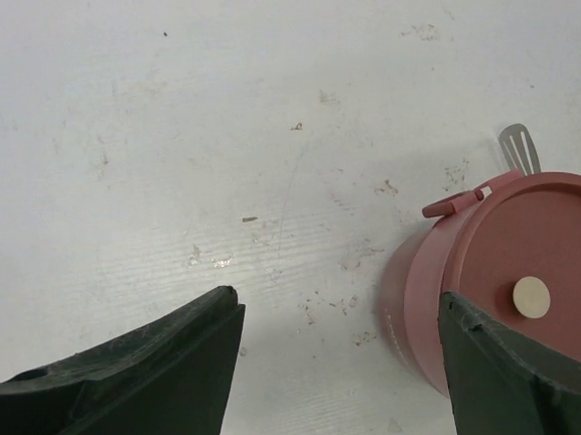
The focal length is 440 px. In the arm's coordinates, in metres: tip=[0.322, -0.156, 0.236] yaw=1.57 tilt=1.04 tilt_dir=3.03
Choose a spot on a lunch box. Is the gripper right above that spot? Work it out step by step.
Lunch box: pixel (421, 303)
Where the gripper would land: (296, 304)
Gap right in the image ~ 0.064 m
Gap up in the image ~ 0.000 m
Image right, in the arm's axes = (cos(yaw), sin(yaw)) = (cos(1.57), sin(1.57)) = (0.001, 1.000)
Image up, in the arm's axes = (-sin(yaw), cos(yaw)) = (-1.000, 0.001)
Move = gap right * image right + gap up * image up = 0.064 * (0.001, 1.000) + 0.000 * (-1.000, 0.001) = (0.000, 0.064) m
New position = tip + move = (0.322, -0.156) + (0.000, 0.064) = (0.322, -0.092) m
Distance to move = sqrt(0.000**2 + 0.064**2) = 0.064 m
Lined up (within 0.02 m)? 0.064 >= 0.02, so no
